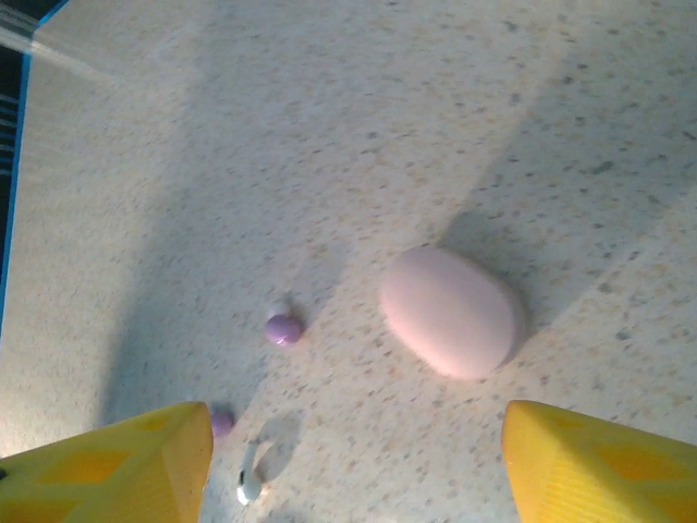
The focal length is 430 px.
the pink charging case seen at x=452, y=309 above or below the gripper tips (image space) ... above
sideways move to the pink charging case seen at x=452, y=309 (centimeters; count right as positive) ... 3.7
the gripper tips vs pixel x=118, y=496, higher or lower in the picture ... higher
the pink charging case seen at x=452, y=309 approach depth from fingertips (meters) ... 0.069
